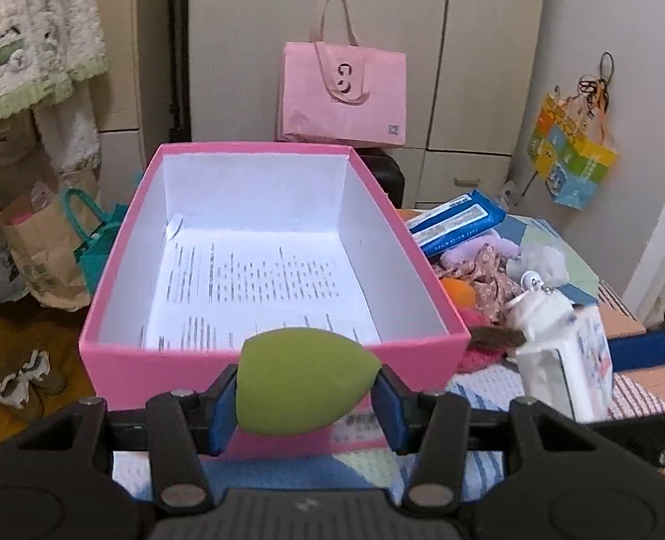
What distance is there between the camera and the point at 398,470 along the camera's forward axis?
10.43 inches

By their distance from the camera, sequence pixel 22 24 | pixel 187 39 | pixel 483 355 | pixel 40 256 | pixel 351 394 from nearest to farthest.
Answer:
1. pixel 351 394
2. pixel 483 355
3. pixel 22 24
4. pixel 40 256
5. pixel 187 39

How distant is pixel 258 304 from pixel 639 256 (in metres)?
0.920

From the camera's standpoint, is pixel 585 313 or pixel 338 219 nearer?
pixel 585 313

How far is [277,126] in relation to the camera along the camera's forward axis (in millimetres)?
1077

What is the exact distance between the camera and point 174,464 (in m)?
0.067

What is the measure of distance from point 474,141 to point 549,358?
4.283 feet

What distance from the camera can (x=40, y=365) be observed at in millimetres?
976

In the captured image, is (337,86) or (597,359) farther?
(337,86)

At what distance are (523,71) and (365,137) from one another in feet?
2.079

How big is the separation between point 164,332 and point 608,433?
0.325 metres

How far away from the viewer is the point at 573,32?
966 millimetres

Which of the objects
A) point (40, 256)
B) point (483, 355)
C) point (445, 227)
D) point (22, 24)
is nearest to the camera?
point (483, 355)

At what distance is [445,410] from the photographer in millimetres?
99

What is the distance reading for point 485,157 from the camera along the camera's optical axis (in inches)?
52.42

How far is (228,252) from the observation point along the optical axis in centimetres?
44.4

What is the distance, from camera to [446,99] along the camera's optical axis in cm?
118.3

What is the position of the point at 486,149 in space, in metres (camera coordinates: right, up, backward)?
(0.520, 0.402, -1.315)

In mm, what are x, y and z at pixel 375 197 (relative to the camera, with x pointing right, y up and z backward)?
(39, 64, -371)

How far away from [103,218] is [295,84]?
2.131ft

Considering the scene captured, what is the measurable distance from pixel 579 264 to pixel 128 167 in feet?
4.098

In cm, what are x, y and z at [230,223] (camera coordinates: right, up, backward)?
(-11.5, 5.3, -46.6)

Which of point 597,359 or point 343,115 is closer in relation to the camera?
point 597,359
